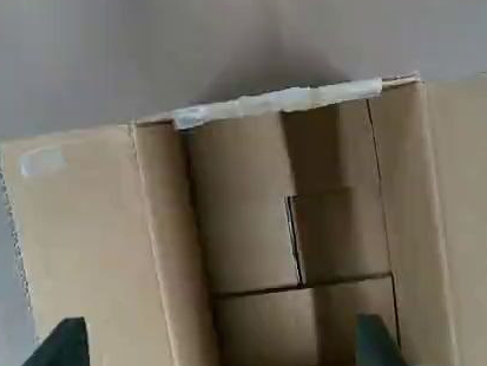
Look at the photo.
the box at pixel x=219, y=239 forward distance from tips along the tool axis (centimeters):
41
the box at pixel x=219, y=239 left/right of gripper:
left
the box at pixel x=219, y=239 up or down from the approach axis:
down
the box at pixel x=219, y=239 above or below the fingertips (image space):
above
